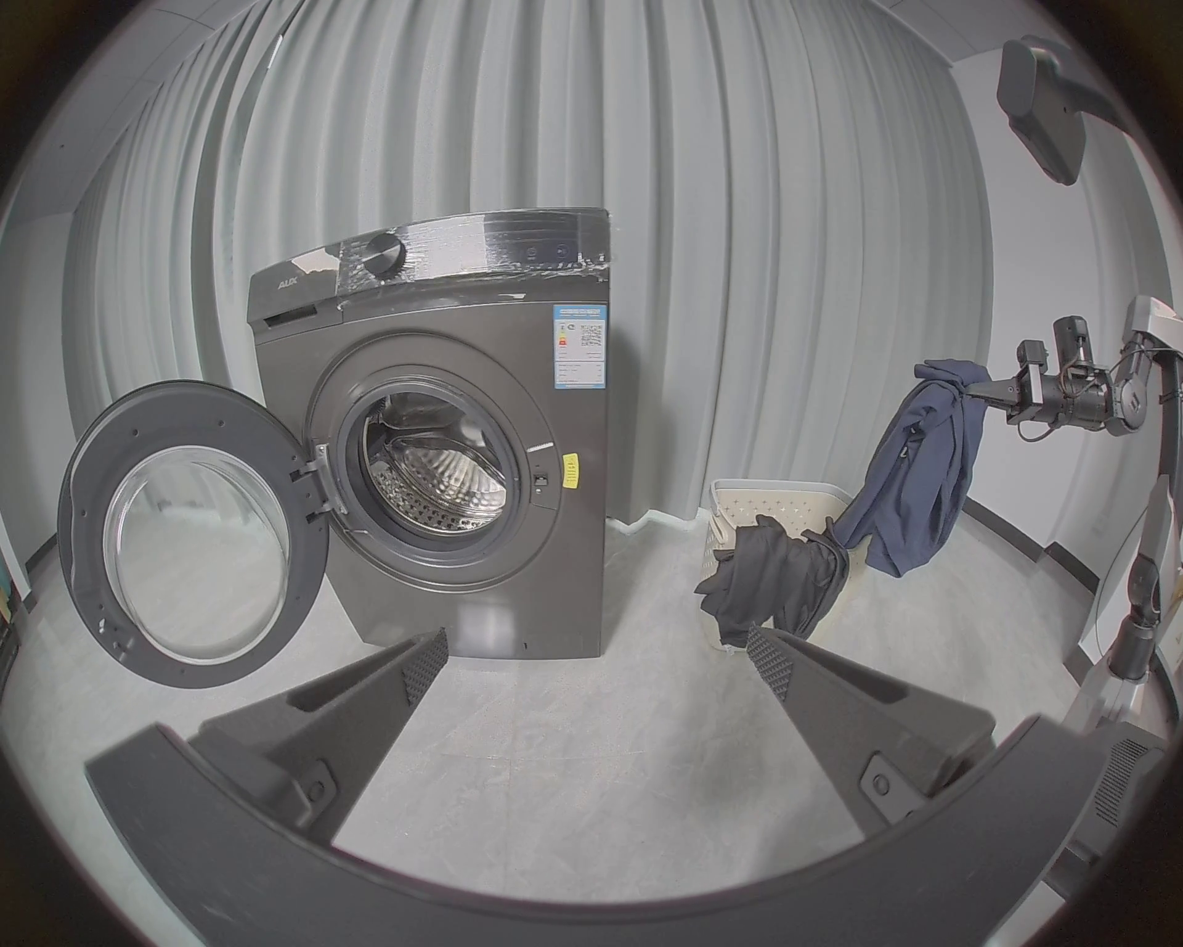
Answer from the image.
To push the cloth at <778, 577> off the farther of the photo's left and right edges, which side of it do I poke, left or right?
Right.
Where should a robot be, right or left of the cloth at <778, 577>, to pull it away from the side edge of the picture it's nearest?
Left.
